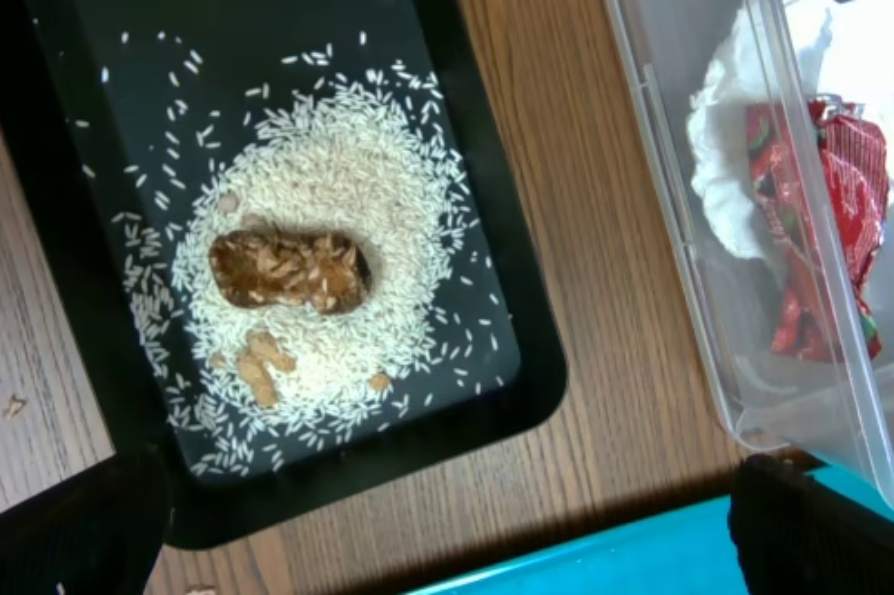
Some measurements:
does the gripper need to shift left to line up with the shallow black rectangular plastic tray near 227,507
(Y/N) Y.
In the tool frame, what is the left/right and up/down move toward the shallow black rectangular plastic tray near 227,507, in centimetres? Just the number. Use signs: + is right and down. [-10.2, 14.1]
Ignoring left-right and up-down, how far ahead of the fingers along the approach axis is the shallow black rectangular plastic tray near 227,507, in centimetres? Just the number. 12.1
